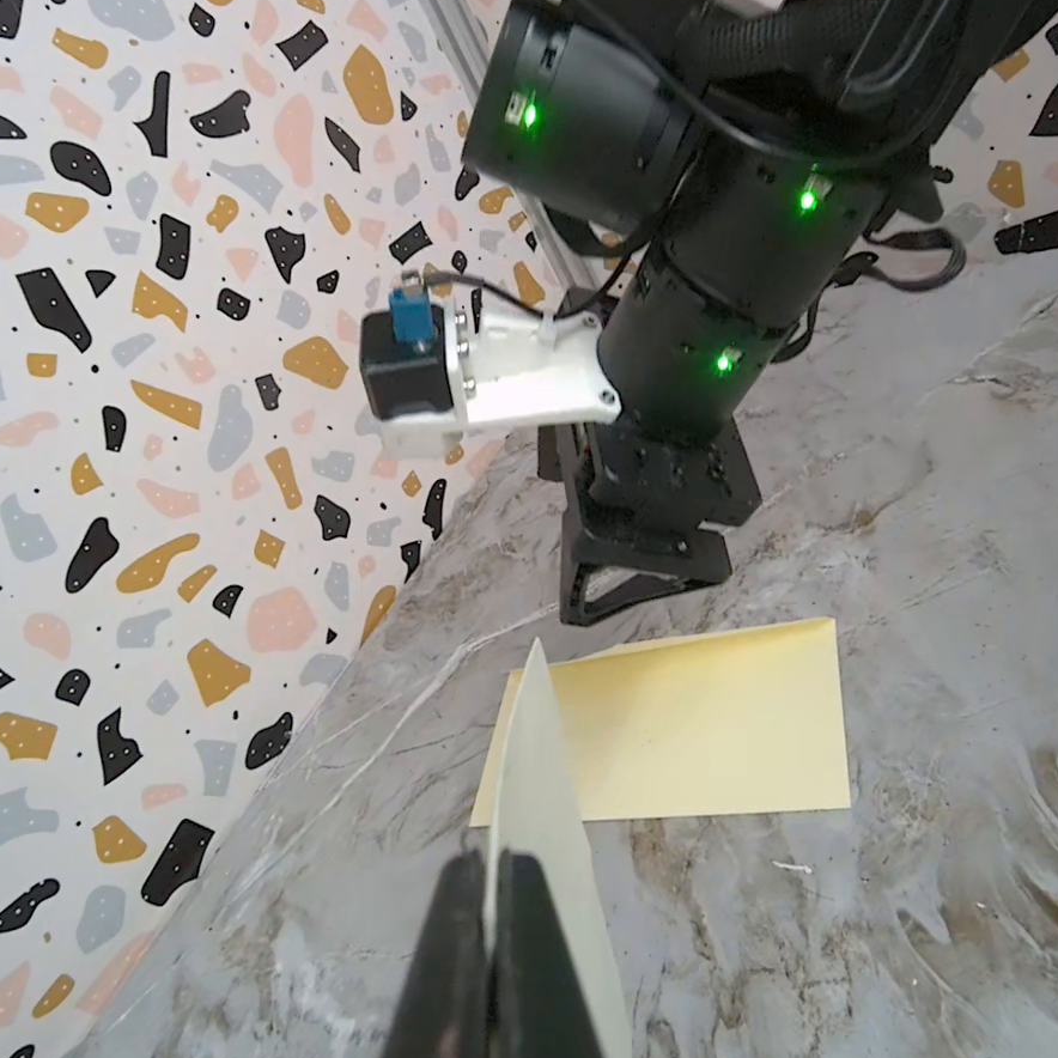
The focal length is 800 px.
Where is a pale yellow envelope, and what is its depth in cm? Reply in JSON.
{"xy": [704, 724], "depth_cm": 45.6}
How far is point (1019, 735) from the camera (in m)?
0.369
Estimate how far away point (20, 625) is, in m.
0.530
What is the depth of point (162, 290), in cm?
60.4
